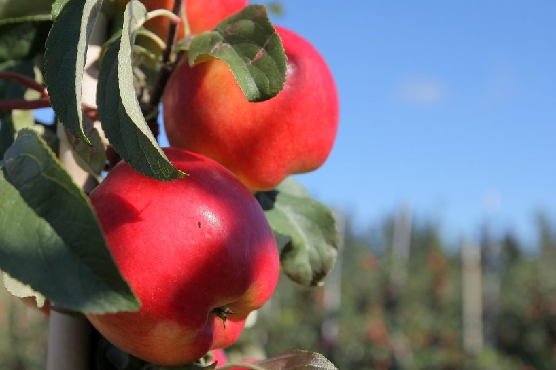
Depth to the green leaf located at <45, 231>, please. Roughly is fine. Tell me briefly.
About 27cm.
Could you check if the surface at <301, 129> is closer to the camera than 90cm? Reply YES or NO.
YES
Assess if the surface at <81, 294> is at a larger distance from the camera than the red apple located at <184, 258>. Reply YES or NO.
NO
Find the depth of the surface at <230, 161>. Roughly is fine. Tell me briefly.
Estimated at 39cm.
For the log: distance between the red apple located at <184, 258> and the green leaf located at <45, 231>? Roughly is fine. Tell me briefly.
Close to 7cm.
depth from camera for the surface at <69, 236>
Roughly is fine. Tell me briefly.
Close to 27cm.
